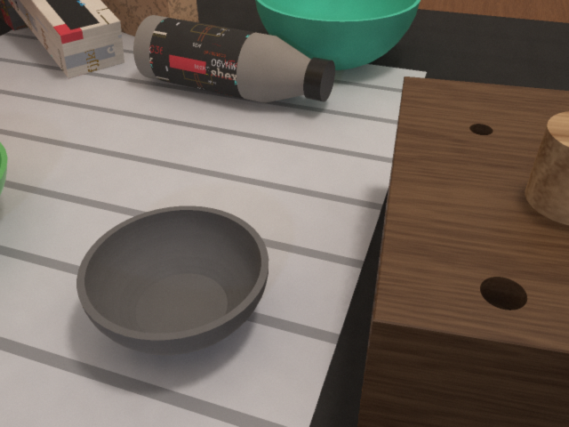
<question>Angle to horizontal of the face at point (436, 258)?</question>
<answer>about 0 deg</answer>
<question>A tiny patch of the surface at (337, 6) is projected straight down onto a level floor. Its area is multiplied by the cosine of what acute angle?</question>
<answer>about 58 deg</answer>
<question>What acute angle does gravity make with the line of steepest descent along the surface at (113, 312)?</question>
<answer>about 42 deg</answer>
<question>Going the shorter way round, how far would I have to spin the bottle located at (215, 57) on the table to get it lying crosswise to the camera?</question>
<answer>about 25 deg</answer>
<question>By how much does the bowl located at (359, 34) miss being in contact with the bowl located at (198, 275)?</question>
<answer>about 202 mm</answer>
